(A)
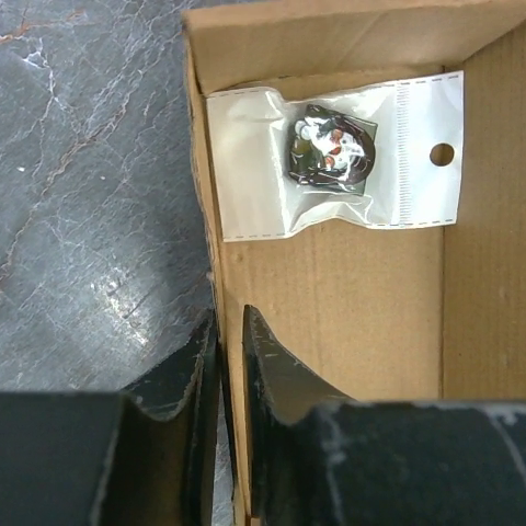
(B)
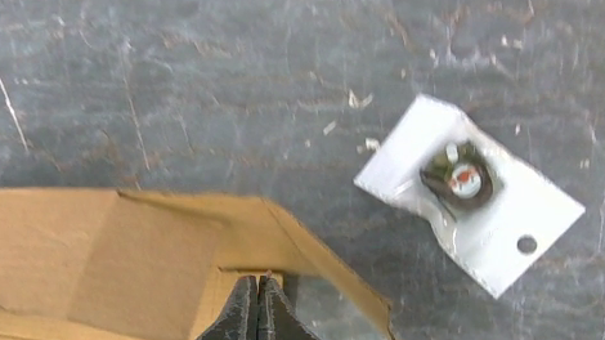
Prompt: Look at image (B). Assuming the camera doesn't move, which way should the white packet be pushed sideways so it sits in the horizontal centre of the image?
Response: Left.

